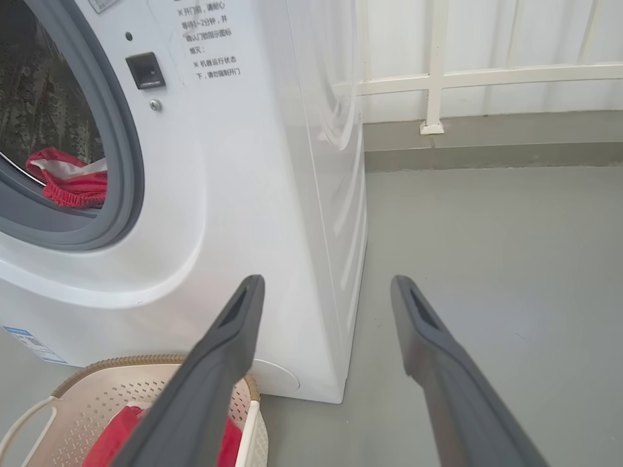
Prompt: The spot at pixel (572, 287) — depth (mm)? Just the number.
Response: 551

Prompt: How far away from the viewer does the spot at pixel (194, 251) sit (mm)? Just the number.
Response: 296

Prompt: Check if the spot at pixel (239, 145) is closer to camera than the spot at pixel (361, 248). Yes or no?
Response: yes

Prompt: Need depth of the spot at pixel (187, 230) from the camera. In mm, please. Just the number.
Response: 294

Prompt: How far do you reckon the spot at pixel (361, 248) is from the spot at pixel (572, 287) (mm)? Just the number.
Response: 382

